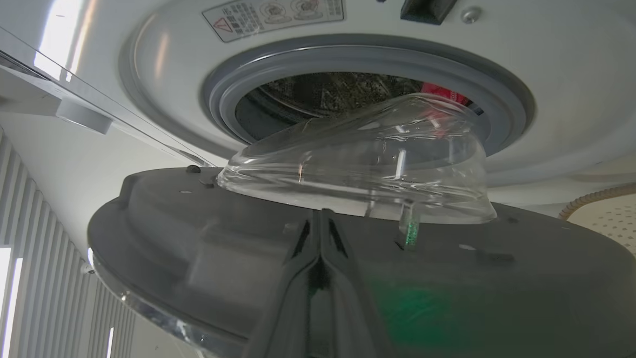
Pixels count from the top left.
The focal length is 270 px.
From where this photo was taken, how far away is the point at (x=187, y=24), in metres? 0.153
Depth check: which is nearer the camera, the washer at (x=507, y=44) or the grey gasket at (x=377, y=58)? washer
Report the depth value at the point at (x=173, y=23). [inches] 6.0
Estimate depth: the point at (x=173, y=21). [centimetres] 15.0
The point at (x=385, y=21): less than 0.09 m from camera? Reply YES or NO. NO
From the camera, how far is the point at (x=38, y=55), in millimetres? 169
